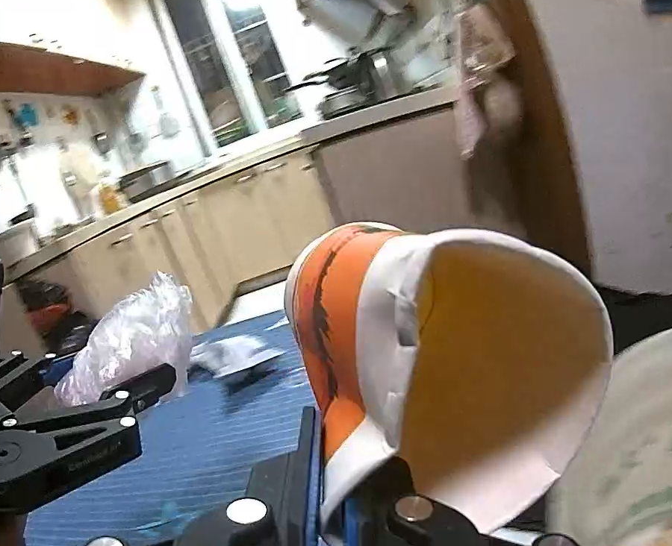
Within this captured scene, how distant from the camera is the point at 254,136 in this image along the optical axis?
312.1 centimetres

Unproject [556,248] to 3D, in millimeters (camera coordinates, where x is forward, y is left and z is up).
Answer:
(1096, -576, 74)

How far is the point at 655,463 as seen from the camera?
285mm

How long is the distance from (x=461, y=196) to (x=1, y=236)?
142.1 centimetres

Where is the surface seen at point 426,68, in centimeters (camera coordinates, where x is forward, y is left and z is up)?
(171.7, -36.9, 84.5)

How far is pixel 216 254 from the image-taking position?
2.713 meters

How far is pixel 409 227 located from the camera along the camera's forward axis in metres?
1.261

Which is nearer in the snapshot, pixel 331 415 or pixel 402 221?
pixel 331 415

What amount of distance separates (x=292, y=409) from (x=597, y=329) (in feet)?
1.289

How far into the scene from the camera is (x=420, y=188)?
4.021 feet

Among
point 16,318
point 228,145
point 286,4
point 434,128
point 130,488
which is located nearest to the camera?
point 130,488

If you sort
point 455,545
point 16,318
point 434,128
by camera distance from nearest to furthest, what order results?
point 455,545 → point 16,318 → point 434,128

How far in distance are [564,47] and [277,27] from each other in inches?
98.13

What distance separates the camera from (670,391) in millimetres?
269

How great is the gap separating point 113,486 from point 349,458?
1.468 feet

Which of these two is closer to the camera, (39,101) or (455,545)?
(455,545)

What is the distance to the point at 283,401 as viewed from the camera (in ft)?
1.562

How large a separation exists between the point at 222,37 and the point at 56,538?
3262 mm

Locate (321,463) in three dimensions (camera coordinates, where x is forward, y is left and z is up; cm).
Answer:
(9.7, 0.3, -4.3)

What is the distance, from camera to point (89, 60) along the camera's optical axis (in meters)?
2.000

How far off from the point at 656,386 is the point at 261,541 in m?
0.318

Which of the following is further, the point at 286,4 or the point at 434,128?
the point at 286,4

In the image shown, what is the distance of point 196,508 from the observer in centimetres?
34.6
